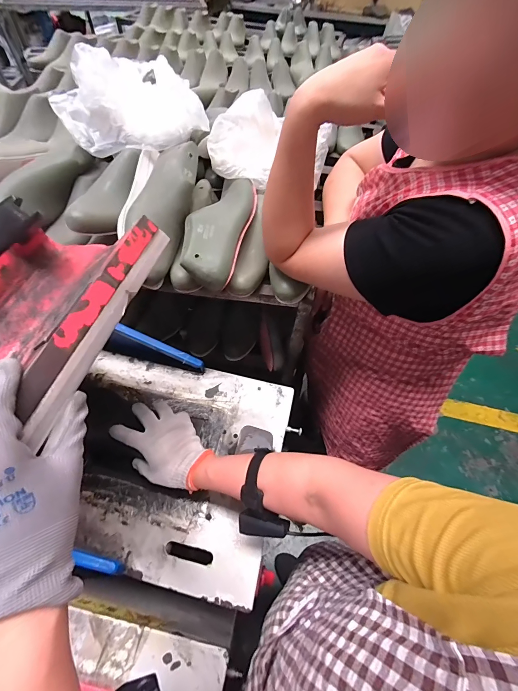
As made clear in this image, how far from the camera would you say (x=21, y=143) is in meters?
0.674

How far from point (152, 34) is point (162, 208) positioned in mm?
1375

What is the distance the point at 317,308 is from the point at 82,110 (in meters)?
0.597

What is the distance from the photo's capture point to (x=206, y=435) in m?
0.633

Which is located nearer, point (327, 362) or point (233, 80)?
point (327, 362)

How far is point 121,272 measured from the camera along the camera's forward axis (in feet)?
1.006

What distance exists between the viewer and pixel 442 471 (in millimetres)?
1436

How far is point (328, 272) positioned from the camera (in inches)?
18.84

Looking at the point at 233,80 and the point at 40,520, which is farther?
the point at 233,80

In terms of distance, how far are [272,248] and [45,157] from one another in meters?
0.488

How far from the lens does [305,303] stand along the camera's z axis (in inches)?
23.73

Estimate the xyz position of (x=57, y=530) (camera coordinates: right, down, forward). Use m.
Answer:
(-0.130, 0.119, 0.201)

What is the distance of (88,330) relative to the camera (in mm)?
272

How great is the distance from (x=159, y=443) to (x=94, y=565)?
0.191m

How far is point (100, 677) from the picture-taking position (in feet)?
1.426

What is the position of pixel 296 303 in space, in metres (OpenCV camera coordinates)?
(0.073, -0.082, 0.605)

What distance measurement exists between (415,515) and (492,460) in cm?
168.1

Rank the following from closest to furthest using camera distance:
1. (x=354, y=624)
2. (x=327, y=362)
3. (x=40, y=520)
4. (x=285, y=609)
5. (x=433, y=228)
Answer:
(x=40, y=520), (x=354, y=624), (x=433, y=228), (x=285, y=609), (x=327, y=362)

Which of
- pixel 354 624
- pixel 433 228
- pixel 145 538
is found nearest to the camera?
pixel 354 624

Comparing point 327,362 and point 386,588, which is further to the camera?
point 327,362

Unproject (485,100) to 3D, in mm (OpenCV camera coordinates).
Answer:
(318, -345, 440)

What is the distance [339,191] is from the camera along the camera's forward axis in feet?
2.200

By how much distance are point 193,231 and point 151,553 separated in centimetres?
54.1
